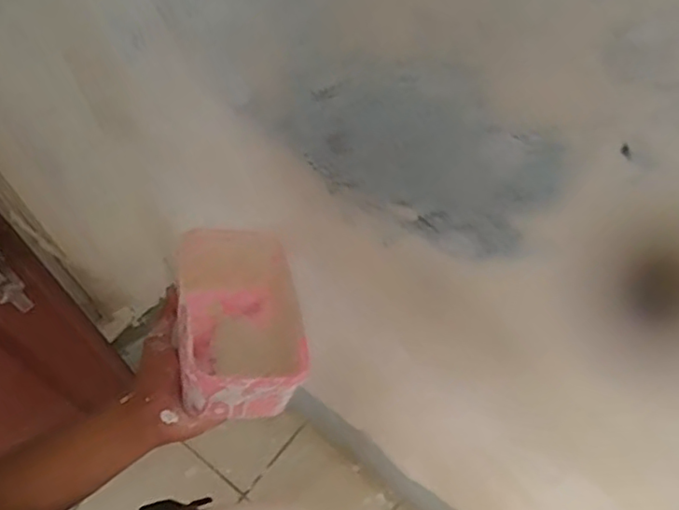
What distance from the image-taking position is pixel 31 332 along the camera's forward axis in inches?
34.32

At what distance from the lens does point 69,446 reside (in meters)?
0.497

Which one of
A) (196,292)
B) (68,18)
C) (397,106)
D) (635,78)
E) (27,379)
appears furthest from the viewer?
(27,379)

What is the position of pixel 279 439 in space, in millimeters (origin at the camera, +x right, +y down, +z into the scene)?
(-148, 454, 1536)

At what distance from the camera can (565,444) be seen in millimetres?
717

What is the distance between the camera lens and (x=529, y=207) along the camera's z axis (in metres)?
0.450

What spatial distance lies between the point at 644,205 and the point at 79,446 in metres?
0.449

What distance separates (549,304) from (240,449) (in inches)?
45.26

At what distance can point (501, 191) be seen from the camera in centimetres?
45.8

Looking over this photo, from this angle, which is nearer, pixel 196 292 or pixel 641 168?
pixel 641 168

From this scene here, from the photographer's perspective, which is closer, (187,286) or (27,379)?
(187,286)

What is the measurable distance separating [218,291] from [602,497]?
0.494m

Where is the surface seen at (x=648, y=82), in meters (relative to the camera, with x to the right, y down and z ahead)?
(0.160, -0.089, 0.327)

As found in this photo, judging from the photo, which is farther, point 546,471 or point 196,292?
point 546,471

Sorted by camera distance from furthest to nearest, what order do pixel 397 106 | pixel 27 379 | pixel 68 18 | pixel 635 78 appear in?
pixel 27 379 → pixel 68 18 → pixel 397 106 → pixel 635 78

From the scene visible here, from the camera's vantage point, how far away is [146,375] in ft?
1.851

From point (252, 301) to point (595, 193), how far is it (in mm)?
393

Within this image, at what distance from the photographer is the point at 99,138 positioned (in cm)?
91.7

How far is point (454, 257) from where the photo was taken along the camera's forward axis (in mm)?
569

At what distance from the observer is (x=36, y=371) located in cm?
90.6

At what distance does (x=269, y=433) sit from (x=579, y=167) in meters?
1.289

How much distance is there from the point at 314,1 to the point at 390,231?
231mm

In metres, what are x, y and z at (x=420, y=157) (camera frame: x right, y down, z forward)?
(0.065, -0.078, 0.503)
